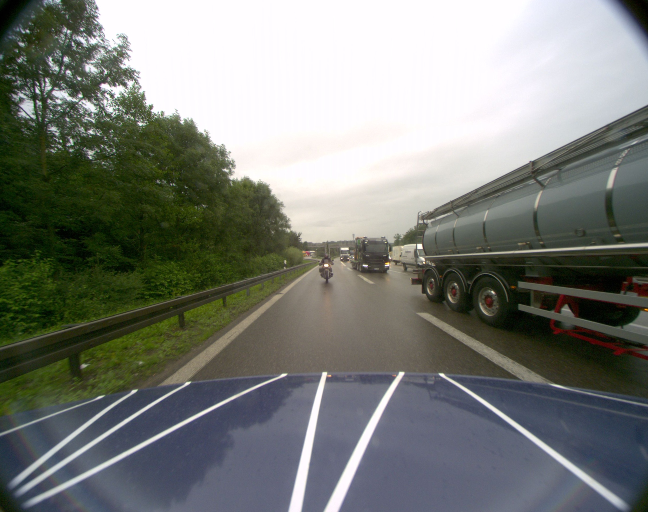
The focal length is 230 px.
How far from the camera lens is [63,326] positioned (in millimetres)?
6976

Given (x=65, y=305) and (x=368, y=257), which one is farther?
(x=368, y=257)

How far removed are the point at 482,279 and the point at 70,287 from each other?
1296 centimetres

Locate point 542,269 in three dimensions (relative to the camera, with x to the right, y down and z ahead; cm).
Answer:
(411, 20, 430)

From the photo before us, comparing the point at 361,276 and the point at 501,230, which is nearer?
the point at 501,230

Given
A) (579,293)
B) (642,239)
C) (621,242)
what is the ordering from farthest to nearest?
(579,293)
(621,242)
(642,239)

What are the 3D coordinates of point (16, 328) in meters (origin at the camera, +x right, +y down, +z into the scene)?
(-7.93, 1.78, 5.84)

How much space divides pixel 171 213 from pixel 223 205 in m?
4.38

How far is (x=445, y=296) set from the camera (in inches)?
256

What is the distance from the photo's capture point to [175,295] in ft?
33.3

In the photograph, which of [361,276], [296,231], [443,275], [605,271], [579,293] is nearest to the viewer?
[605,271]

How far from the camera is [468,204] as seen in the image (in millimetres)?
6013

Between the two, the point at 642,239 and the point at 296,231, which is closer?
the point at 642,239

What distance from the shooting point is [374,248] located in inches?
884

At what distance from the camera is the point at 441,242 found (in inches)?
282

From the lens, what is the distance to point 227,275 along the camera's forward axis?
17.1 m

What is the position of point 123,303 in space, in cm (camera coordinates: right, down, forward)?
(-759, 168, 857)

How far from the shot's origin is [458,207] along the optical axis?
610cm

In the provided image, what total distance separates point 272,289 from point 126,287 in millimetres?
5608

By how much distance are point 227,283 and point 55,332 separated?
36.4 feet

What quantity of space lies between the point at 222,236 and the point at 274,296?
1053cm

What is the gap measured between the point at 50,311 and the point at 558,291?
13.4m

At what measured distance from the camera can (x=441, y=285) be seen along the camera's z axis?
21.9 ft
